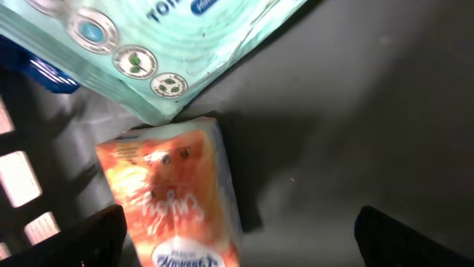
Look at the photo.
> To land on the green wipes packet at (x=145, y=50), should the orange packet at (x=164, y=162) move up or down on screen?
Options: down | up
up
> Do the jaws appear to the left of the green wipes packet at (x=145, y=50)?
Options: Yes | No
No
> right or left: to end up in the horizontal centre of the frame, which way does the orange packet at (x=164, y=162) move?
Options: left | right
right
